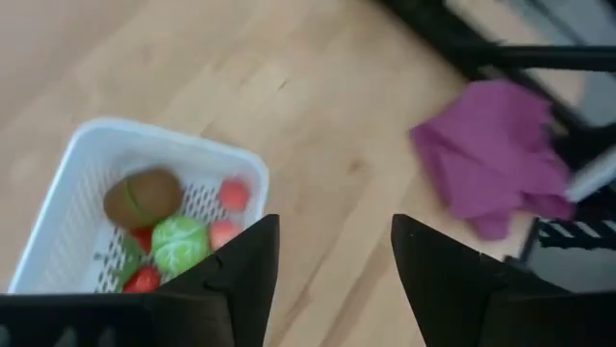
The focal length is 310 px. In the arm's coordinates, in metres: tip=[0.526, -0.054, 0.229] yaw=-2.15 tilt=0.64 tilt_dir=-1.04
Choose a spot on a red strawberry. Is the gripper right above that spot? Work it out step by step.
Red strawberry: pixel (234, 194)
Spot straight below the gripper: (251, 240)
Gap right in the picture ≈ -0.021 m
Gap up in the picture ≈ 0.043 m
Picture right, in the arm's axes = (cos(yaw), sin(yaw)) = (cos(-2.15), sin(-2.15)) = (-0.547, -0.837)
Picture up, in the arm's axes = (-sin(yaw), cos(yaw)) = (0.837, -0.547)
Move = gap right × picture right + gap up × picture up = -0.021 × (-0.547, -0.837) + 0.043 × (0.837, -0.547) = (0.047, -0.006) m
Target = tip + move = (0.526, -0.054) + (0.047, -0.006) = (0.573, -0.060) m
Distance to move = √(0.047² + (-0.006)²) = 0.047 m
Lined up (within 0.02 m)? 0.047 ≥ 0.02, so no
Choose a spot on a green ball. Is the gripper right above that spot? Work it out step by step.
Green ball: pixel (180, 245)
Spot straight below the gripper: (251, 240)
Gap right in the picture ≈ -0.066 m
Gap up in the picture ≈ -0.006 m
Picture right, in the arm's axes = (cos(yaw), sin(yaw)) = (cos(-2.15), sin(-2.15)) = (-0.547, -0.837)
Picture up, in the arm's axes = (-sin(yaw), cos(yaw)) = (0.837, -0.547)
Move = gap right × picture right + gap up × picture up = -0.066 × (-0.547, -0.837) + (-0.006) × (0.837, -0.547) = (0.031, 0.059) m
Target = tip + move = (0.526, -0.054) + (0.031, 0.059) = (0.557, 0.005) m
Distance to move = √(0.031² + 0.059²) = 0.067 m
Lined up (within 0.02 m)? 0.067 ≥ 0.02, so no
